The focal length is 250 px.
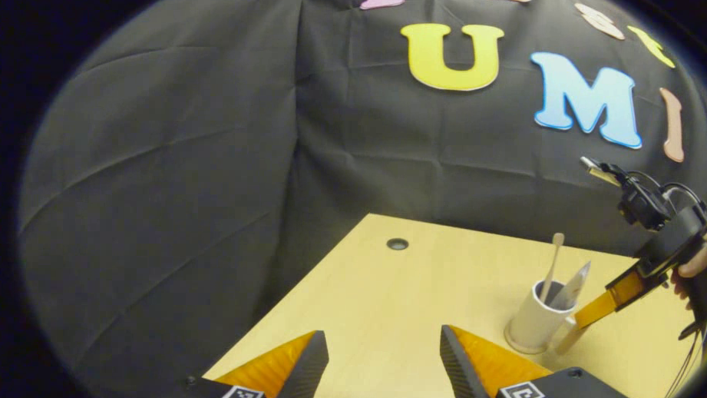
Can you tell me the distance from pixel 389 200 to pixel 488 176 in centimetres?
35.5

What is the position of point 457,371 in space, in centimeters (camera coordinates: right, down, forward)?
(4.8, 9.3, 8.2)

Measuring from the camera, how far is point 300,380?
7.9cm

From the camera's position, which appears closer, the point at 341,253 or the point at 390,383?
the point at 390,383

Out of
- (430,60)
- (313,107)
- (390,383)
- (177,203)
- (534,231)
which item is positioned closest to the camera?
(390,383)

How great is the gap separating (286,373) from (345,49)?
1.11m

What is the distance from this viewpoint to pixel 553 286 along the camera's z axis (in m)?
0.28

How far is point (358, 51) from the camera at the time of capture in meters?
0.83

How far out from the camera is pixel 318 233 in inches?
39.85

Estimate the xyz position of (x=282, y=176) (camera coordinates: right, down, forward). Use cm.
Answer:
(-27.9, -10.5, 92.9)

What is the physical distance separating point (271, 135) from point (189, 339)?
2.663ft

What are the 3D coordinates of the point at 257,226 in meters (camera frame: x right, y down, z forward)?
(-0.339, 0.099, 0.811)

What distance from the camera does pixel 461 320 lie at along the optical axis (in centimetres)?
34.8

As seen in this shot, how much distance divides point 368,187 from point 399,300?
544mm

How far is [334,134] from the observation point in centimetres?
93.0

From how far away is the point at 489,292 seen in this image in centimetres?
41.1

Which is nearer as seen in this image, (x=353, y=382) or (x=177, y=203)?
(x=353, y=382)

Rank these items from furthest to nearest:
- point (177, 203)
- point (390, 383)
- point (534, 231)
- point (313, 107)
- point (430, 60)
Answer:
point (313, 107) > point (430, 60) > point (534, 231) > point (177, 203) > point (390, 383)

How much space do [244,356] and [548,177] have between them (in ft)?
3.05

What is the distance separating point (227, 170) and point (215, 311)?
0.49m

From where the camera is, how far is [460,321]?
1.136 feet

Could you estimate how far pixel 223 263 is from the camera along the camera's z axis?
65.8 centimetres

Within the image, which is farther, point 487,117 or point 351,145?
point 351,145
